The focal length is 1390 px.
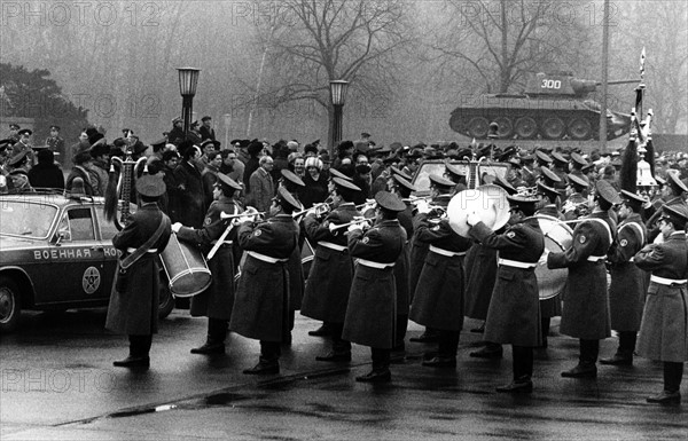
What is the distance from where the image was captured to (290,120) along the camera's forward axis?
156 ft

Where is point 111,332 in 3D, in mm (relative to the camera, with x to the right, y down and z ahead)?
(-2333, 1129, 13977)

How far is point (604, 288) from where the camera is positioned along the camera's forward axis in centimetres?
1274

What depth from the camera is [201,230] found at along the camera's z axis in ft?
43.2

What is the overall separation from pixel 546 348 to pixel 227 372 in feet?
13.2

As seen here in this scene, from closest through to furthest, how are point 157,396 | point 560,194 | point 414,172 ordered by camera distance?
1. point 157,396
2. point 560,194
3. point 414,172

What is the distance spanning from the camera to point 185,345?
13.6 m

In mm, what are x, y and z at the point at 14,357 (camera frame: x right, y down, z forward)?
(-2896, 1209, 12219)

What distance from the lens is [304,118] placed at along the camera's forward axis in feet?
151

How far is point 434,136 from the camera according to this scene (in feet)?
182

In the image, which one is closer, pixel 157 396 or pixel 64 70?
pixel 157 396

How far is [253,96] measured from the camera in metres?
42.3

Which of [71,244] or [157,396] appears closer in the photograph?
[157,396]

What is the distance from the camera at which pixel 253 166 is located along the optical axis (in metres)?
20.2

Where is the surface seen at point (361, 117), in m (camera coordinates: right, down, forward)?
(0.61, -3.57, 48.09)

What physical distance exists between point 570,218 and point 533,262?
313 centimetres

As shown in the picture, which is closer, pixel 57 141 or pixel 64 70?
pixel 57 141

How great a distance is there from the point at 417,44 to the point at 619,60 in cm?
2771

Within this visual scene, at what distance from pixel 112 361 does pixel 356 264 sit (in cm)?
235

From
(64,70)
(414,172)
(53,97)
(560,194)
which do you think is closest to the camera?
(560,194)

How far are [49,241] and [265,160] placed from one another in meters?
5.43

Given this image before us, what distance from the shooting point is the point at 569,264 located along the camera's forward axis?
12555mm

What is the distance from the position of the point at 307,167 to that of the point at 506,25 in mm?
31125
